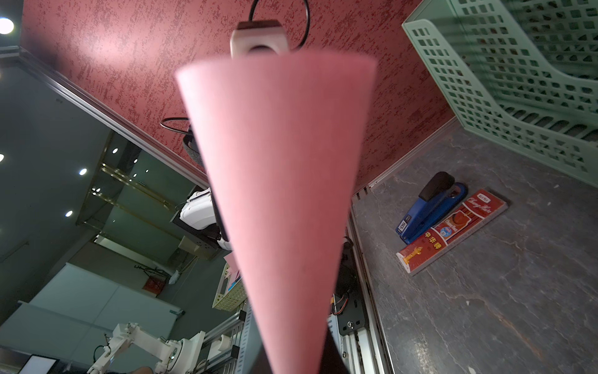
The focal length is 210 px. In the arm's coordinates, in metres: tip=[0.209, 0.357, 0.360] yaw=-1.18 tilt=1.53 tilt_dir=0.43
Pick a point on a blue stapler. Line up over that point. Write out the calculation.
Blue stapler: at (443, 194)
Where the gripper would land: below the picture
Offset right in the picture ≈ 0.104 m
Offset up in the picture ≈ 0.291 m
Picture right, in the arm's axes = (cos(yaw), sin(yaw)) = (cos(-1.18), sin(-1.18)) = (0.381, -0.925)
Picture up, in the arm's axes = (-sin(yaw), cos(yaw)) = (0.925, 0.381)
Move = offset right × picture right + offset up × picture up = 0.104 × (0.381, -0.925) + 0.291 × (0.925, 0.381) = (0.309, 0.015) m
New position = tip + move = (0.209, 0.357) + (0.309, 0.015) = (0.518, 0.372) m
Distance to move = √(0.309² + 0.015²) = 0.309 m
Lined up before the move (within 0.02 m)? 0.309 ≥ 0.02, so no
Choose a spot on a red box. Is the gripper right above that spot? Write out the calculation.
Red box: at (482, 207)
Where the gripper would land: below the picture
Offset right in the picture ≈ 0.134 m
Offset up in the picture ≈ 0.240 m
Picture right, in the arm's axes = (cos(yaw), sin(yaw)) = (cos(-1.18), sin(-1.18)) = (0.381, -0.925)
Picture up, in the arm's axes = (-sin(yaw), cos(yaw)) = (0.925, 0.381)
Move = offset right × picture right + offset up × picture up = 0.134 × (0.381, -0.925) + 0.240 × (0.925, 0.381) = (0.273, -0.033) m
New position = tip + move = (0.209, 0.357) + (0.273, -0.033) = (0.482, 0.324) m
Distance to move = √(0.273² + (-0.033)²) = 0.275 m
Lined up (within 0.02 m)? 0.275 ≥ 0.02, so no
